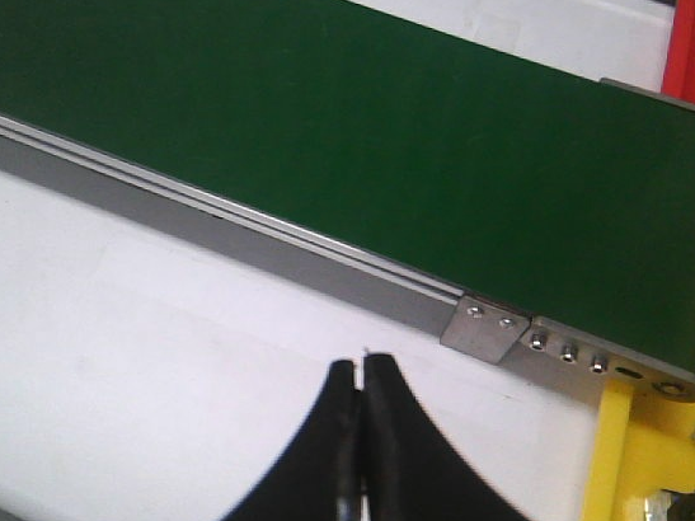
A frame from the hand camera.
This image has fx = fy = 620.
**Question:** Judge whether the spot at (101,37) lies more than 50 centimetres away from the camera.
**Answer:** No.

**Question:** distance camera the spot at (600,54)
Round it. Reply in plain English.
**Answer:** From the lens, the spot at (600,54) is about 45 centimetres away.

**Question:** How far apart, point to point, are the spot at (688,454) and the spot at (600,54)? Round it. Reply in plain English.
**Answer:** A string stretched from the spot at (688,454) to the spot at (600,54) would measure 28 centimetres.

**Question:** Please determine how far apart the spot at (262,500) and the spot at (446,409) are. Round it. Reply in plain English.
**Answer:** The distance from the spot at (262,500) to the spot at (446,409) is 28 centimetres.

**Question:** Out of the spot at (446,409) and the spot at (262,500), which is closer in? Reply in plain English.
**Answer:** Looking at the spot at (446,409) and the spot at (262,500), what sits nearer the lens is the spot at (262,500).

**Question:** Which is the closer of the two, the spot at (688,454) or the spot at (431,503)? Reply in plain English.
**Answer:** Comparing the spot at (688,454) and the spot at (431,503), the smaller distance from the camera belongs to the spot at (431,503).

